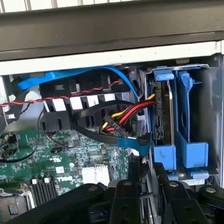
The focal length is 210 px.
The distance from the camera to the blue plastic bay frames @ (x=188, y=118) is two hundred twenty-two millimetres.
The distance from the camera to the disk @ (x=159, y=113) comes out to one hundred ninety-two millimetres.
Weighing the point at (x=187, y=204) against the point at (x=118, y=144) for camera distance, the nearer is the point at (x=187, y=204).
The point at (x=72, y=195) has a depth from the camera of ninety-eight millimetres.
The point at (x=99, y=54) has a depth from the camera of one hundred seventy-three millimetres.
